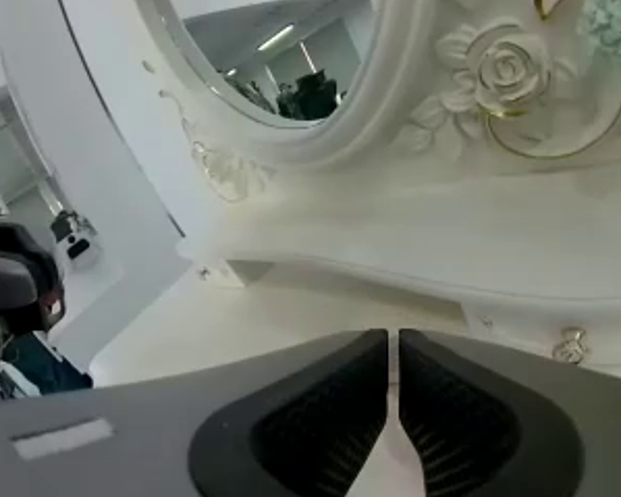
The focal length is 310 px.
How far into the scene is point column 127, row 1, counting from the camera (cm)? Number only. 41.7
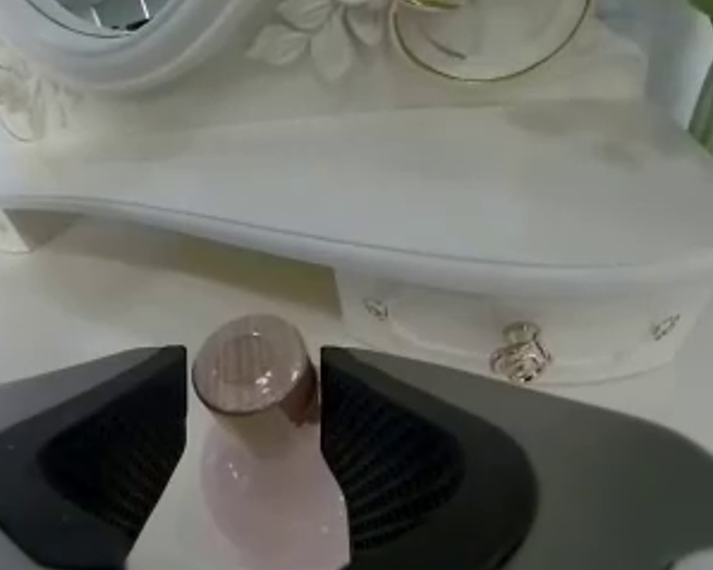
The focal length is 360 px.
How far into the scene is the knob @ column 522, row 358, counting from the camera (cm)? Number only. 14.9
